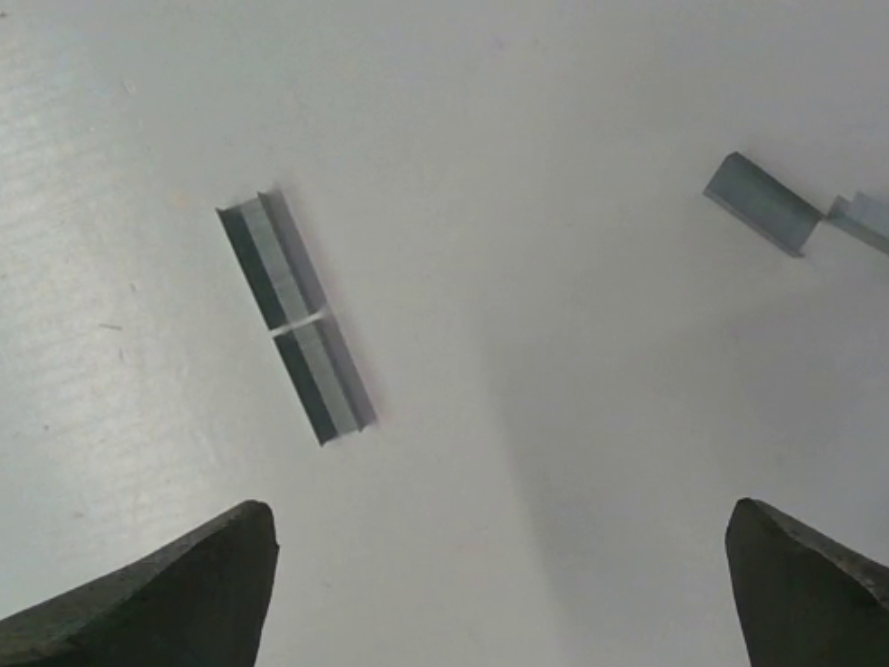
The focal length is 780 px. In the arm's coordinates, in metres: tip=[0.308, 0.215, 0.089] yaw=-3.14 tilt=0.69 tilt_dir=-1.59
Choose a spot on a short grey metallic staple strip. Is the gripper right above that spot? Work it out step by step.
Short grey metallic staple strip: at (743, 186)
Where the gripper would land: (497, 431)
Error right in the picture ≈ 0.069 m
Error up in the picture ≈ 0.070 m
Picture right, in the arm's axes = (cos(yaw), sin(yaw)) = (cos(-3.14), sin(-3.14)) = (-1.000, -0.002)
Picture up, in the arm's axes = (-sin(yaw), cos(yaw)) = (0.002, -1.000)
Move = error right × picture right + error up × picture up = 0.069 × (-1.000, -0.002) + 0.070 × (0.002, -1.000) = (-0.069, -0.070) m
Target = tip + move = (0.308, 0.215) + (-0.069, -0.070) = (0.239, 0.145) m
Distance to move = √((-0.069)² + (-0.070)²) = 0.098 m
Lined up (within 0.02 m)? 0.098 ≥ 0.02, so no
